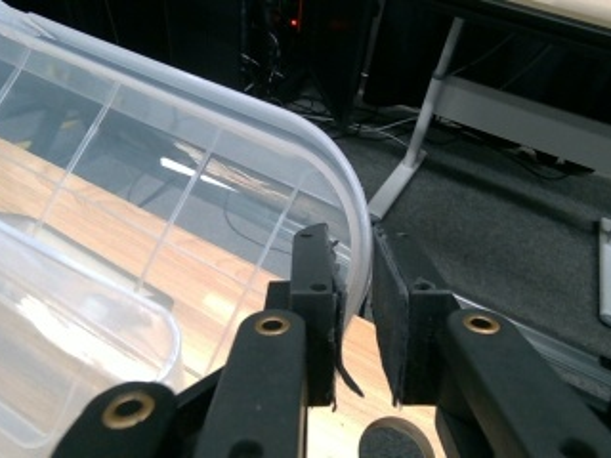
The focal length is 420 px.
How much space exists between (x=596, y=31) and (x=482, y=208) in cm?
85.8

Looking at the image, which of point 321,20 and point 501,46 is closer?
point 501,46

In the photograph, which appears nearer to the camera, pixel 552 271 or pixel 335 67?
pixel 552 271

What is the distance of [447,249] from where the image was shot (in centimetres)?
133.0

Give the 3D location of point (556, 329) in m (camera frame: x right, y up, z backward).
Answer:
(0.709, -0.283, -1.148)

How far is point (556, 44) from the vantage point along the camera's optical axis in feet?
2.363

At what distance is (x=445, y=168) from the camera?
1.641 m

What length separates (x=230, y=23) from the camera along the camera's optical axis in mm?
1329

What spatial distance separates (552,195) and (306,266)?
1.791 meters

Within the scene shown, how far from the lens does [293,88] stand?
6.110 feet

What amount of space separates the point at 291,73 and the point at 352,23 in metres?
0.370

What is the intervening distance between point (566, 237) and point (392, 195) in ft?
2.046

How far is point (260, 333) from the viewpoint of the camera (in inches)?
2.67

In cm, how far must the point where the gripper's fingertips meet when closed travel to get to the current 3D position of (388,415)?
20.8

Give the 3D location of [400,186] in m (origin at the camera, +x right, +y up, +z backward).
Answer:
(0.341, 0.155, -1.490)

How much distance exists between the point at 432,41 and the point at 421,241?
0.844 m

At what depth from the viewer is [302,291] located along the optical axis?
0.256ft

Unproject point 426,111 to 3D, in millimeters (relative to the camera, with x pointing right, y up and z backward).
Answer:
(420, 407, -1425)

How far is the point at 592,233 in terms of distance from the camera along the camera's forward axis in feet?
4.754

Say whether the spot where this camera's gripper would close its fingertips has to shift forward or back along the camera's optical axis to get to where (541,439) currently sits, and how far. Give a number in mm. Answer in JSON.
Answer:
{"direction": "back", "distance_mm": 65}

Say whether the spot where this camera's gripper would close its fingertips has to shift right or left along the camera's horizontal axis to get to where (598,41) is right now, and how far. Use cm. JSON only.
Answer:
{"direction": "right", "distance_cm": 48.5}

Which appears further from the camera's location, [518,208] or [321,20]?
[321,20]

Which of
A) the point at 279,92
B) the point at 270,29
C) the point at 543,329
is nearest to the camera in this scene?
the point at 543,329

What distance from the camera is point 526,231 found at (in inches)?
55.88

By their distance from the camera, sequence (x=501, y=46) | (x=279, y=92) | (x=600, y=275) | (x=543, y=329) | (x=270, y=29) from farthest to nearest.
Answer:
(x=279, y=92) > (x=270, y=29) > (x=501, y=46) > (x=600, y=275) > (x=543, y=329)

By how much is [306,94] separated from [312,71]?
0.486ft

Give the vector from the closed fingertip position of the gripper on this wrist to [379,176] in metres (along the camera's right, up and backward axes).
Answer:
(0.266, 0.204, -1.448)
